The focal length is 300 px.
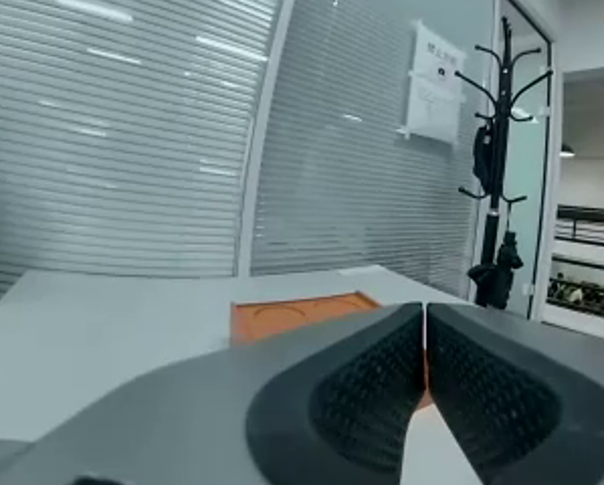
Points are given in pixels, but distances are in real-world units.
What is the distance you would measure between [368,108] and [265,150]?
0.392 metres

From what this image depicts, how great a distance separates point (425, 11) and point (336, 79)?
1.872 feet

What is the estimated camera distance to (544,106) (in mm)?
1609

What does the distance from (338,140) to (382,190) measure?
0.846ft

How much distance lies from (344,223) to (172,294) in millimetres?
551

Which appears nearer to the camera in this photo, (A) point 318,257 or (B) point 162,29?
(B) point 162,29

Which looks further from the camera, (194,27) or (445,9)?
(445,9)

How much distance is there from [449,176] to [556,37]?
1840 mm

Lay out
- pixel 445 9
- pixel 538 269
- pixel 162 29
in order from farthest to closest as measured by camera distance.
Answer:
pixel 538 269 → pixel 445 9 → pixel 162 29

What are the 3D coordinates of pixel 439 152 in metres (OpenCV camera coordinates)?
(0.562, -0.367, 1.152)

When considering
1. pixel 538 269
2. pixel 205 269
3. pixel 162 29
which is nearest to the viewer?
pixel 162 29

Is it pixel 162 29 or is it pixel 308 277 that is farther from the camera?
pixel 308 277

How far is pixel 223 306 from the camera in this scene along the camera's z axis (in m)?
0.738

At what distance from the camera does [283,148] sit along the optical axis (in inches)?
35.45

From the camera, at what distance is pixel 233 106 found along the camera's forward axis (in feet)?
2.665

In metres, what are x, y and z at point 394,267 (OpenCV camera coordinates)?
(0.350, 0.108, 1.178)

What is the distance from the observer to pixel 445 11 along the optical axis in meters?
0.989

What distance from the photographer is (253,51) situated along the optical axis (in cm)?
78.6

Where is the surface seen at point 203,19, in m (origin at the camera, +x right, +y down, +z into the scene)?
(-0.309, -0.556, 0.712)

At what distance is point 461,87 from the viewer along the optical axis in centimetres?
111.4

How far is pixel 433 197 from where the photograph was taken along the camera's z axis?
118.8 centimetres

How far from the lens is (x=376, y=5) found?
0.874 metres

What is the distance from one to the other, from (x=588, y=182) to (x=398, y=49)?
4.276 meters
